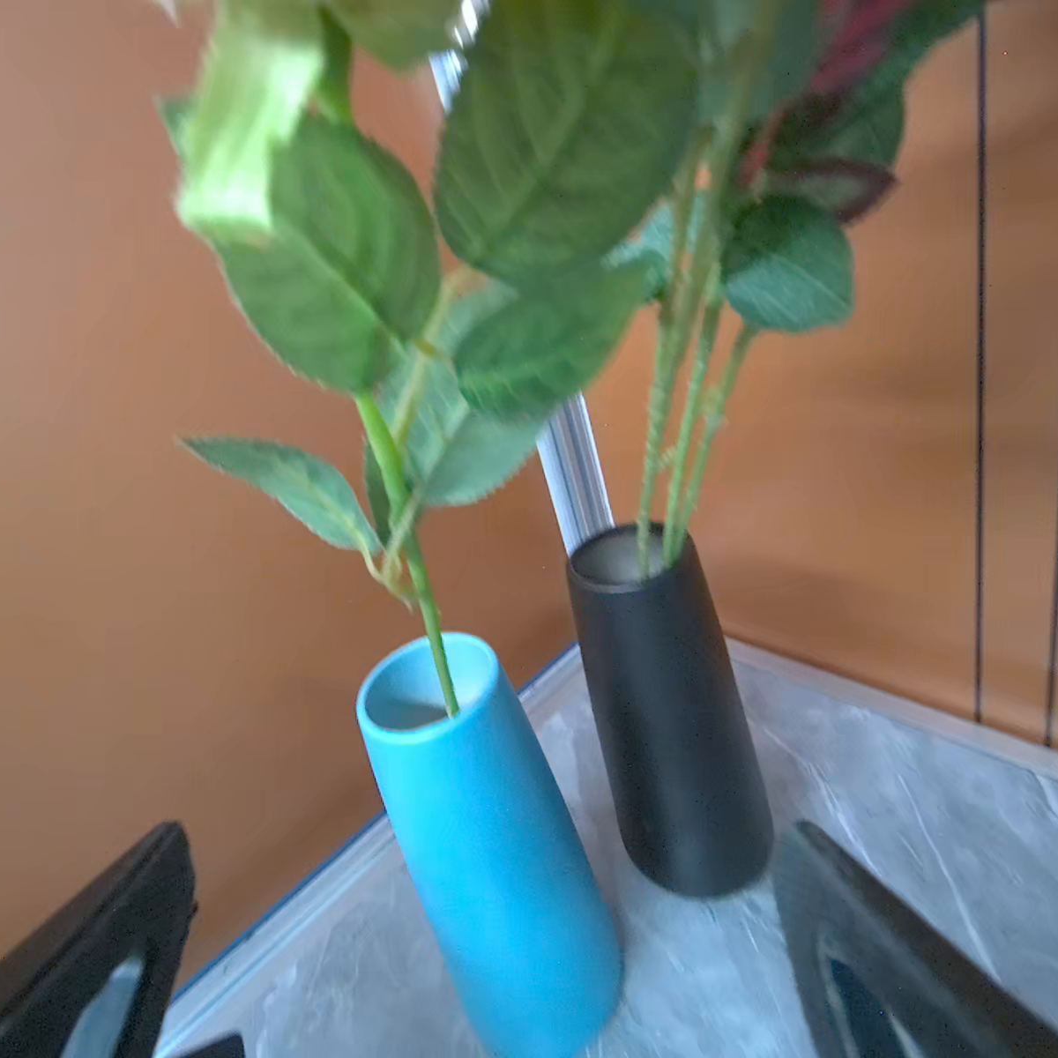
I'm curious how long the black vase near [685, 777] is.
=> It measures roughly 22 centimeters.
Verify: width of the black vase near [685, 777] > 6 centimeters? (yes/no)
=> Yes
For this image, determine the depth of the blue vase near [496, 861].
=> The depth is 27 centimeters.
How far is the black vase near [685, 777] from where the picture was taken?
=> Depth: 34 centimeters.
